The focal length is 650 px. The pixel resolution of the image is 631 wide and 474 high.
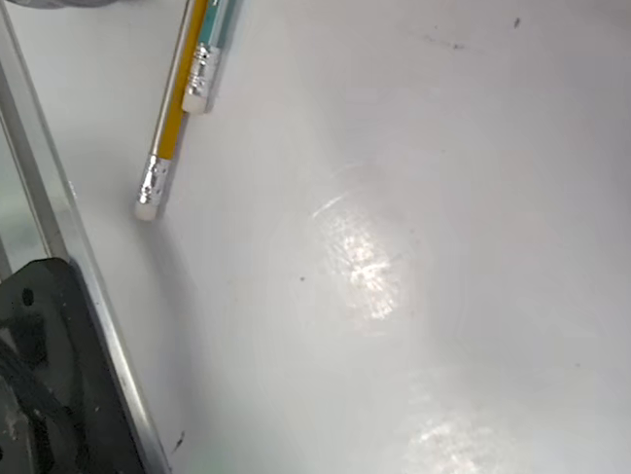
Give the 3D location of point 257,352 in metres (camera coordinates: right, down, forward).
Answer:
(-0.018, 0.031, 0.195)

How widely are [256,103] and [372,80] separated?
0.121 feet

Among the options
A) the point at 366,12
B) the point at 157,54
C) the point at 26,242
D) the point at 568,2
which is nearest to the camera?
the point at 568,2

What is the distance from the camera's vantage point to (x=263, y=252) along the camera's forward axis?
19.1 centimetres

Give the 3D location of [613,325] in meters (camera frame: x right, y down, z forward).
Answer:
(0.065, 0.018, 0.150)

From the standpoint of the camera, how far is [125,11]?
210 mm

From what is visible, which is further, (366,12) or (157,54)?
(157,54)

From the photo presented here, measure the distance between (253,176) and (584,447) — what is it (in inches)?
4.16

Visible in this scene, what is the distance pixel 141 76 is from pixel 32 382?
0.323 ft

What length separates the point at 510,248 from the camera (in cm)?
15.9

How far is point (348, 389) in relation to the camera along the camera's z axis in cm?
18.2

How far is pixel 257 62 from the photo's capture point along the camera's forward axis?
18.9 cm

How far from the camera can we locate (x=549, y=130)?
15.3 centimetres

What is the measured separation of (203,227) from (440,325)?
0.077m

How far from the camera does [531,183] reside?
15.6 cm

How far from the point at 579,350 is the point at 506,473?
0.033 m

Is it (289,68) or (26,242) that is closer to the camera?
(289,68)

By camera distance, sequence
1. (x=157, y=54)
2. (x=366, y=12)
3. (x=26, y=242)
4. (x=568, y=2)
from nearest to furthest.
(x=568, y=2) → (x=366, y=12) → (x=157, y=54) → (x=26, y=242)

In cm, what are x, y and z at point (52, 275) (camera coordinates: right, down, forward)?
(-9.0, 1.2, 21.8)

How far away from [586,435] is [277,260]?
87 millimetres

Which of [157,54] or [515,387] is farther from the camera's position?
[157,54]

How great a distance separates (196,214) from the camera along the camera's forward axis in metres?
0.202

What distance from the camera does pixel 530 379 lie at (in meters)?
0.159
